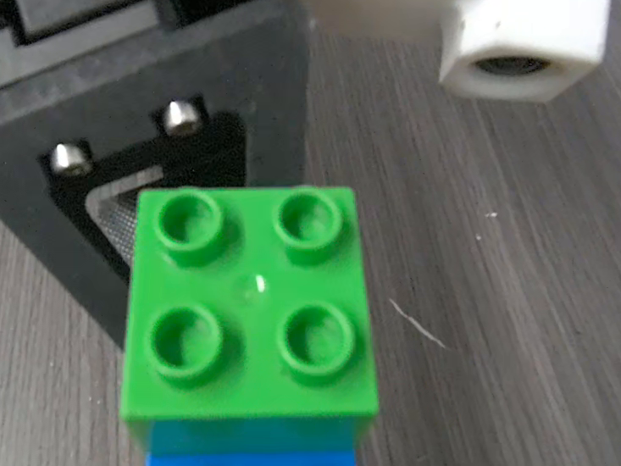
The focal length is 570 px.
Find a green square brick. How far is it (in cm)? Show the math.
Position in the image: (250, 324)
Edges: (128, 322), (369, 320)
Size in the image = sqrt((369 - 128)^2 + (322 - 320)^2) = 241 px
Actual size: about 3.3 cm
Depth = focal length * actual size / size in the image = 570 * 3.3 / 241 = 7.8 cm
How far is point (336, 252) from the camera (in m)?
0.08
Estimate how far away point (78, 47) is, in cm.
10.3
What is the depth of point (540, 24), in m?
0.13
